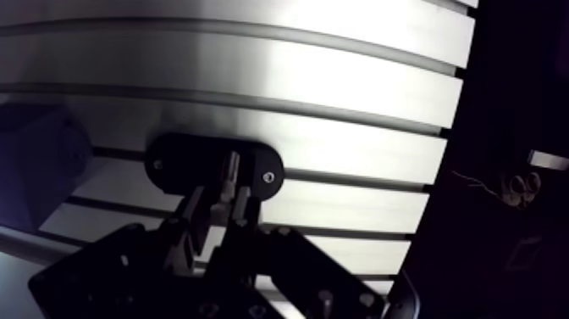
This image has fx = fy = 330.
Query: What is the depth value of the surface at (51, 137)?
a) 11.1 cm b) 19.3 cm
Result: b
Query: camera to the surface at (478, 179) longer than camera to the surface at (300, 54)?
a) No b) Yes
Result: b
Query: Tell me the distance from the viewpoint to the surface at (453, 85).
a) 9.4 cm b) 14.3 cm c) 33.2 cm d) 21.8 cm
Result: d
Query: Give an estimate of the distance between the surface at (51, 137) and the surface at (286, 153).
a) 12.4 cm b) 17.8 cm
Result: b
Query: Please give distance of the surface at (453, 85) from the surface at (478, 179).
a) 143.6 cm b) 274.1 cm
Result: a
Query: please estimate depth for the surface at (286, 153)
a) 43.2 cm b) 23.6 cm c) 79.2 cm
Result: b
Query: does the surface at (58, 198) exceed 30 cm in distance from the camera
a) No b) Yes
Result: a
